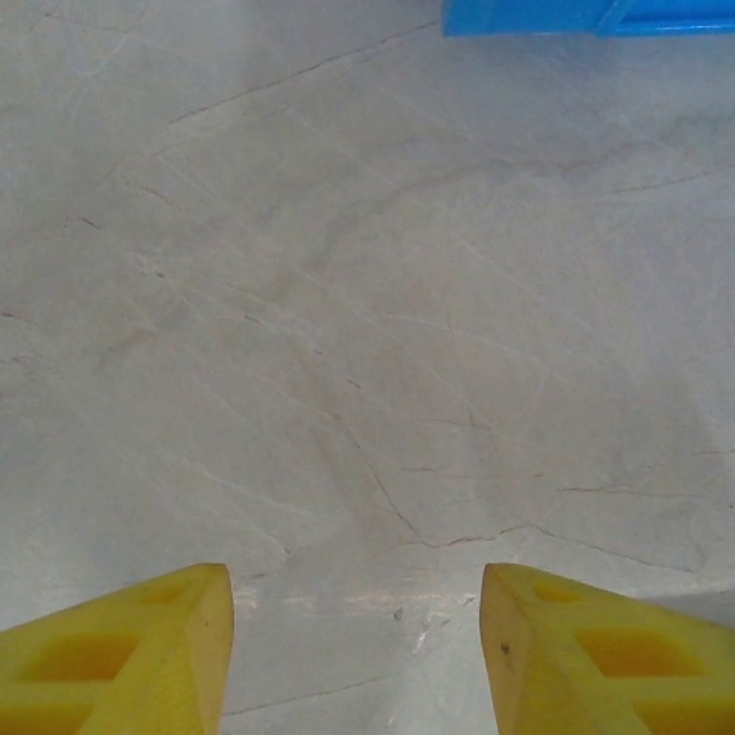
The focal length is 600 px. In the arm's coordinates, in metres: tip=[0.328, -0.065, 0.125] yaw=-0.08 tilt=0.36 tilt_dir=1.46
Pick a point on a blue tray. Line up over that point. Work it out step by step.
Blue tray: at (484, 23)
Going straight down, the gripper lands at: (350, 445)
Offset right in the picture ≈ 0.033 m
Offset up in the picture ≈ 0.114 m
Picture right, in the arm's axes = (cos(yaw), sin(yaw)) = (cos(-0.08), sin(-0.08)) = (0.997, -0.080)
Picture up, in the arm's axes = (-sin(yaw), cos(yaw)) = (0.080, 0.997)
Move = offset right * picture right + offset up * picture up = 0.033 * (0.997, -0.080) + 0.114 * (0.080, 0.997) = (0.042, 0.111) m
New position = tip + move = (0.328, -0.065) + (0.042, 0.111) = (0.370, 0.046) m
Length of the move = sqrt(0.042^2 + 0.111^2) = 0.119 m
Lined up to begin with (within 0.02 m)? 0.119 >= 0.02, so no
